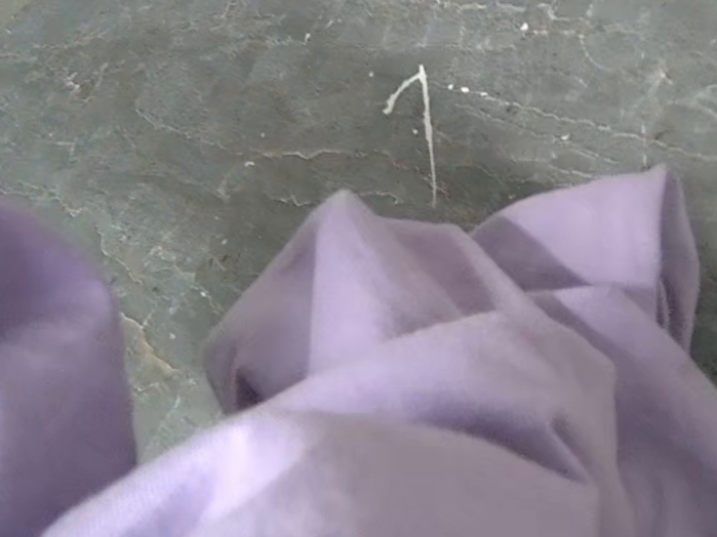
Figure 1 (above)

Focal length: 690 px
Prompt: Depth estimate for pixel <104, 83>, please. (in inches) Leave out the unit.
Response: 16.5

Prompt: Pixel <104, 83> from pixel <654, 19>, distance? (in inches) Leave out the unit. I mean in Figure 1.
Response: 12.1

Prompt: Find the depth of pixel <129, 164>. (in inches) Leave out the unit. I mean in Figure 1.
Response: 14.5

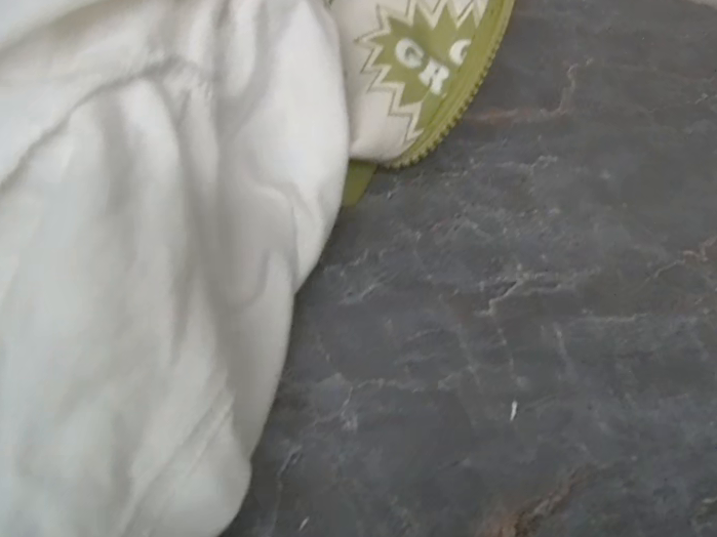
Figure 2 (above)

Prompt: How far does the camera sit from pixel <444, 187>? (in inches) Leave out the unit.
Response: 10.7

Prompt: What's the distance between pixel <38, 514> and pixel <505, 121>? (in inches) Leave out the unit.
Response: 8.9

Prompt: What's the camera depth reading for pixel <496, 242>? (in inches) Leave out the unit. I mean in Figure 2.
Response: 10.2

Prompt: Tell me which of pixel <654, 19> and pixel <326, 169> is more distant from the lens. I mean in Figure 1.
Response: pixel <326, 169>

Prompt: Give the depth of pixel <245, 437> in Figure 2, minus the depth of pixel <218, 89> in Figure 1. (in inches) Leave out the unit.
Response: -6.6

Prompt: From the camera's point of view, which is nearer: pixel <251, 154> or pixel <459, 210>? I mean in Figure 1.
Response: pixel <459, 210>

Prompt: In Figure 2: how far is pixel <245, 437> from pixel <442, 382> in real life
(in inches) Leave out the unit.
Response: 2.4

